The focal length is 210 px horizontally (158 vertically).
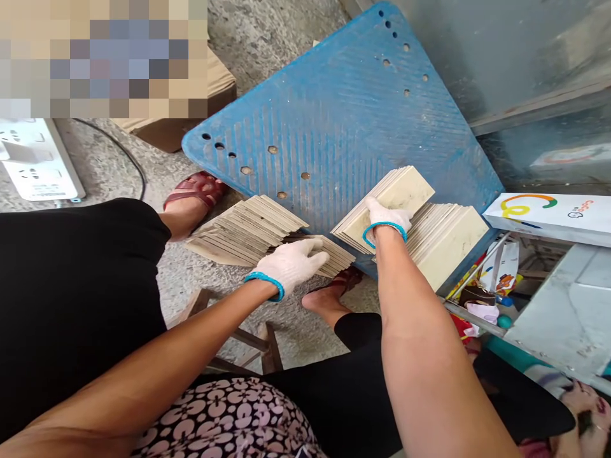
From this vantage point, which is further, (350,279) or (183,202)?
(350,279)

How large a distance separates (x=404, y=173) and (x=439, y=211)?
15.7 centimetres

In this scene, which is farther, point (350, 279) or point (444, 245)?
point (350, 279)

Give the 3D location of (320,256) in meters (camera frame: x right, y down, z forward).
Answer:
(0.026, 0.058, 0.339)

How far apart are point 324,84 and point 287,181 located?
0.250 meters

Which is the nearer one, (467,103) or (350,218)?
(350,218)

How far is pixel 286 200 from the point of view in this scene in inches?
16.81

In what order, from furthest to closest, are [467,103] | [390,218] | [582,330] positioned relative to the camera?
1. [467,103]
2. [582,330]
3. [390,218]

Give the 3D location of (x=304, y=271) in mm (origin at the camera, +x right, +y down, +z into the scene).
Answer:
(0, 77, 300)

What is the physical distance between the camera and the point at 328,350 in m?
0.796

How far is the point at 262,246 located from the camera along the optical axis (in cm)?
39.8

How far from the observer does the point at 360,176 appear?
465 millimetres

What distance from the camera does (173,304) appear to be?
0.605m

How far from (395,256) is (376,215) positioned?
109mm

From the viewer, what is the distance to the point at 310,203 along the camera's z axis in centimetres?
44.1

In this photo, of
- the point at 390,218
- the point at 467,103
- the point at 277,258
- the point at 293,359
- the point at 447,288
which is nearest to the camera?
the point at 277,258

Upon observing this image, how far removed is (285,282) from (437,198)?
0.507 m

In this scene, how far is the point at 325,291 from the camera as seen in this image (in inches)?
26.17

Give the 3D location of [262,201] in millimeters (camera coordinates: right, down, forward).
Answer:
(-70, -62, 369)

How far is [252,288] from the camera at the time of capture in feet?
0.882

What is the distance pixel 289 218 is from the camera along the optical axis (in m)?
0.390

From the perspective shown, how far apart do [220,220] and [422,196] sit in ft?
1.382

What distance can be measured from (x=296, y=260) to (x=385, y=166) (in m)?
0.361
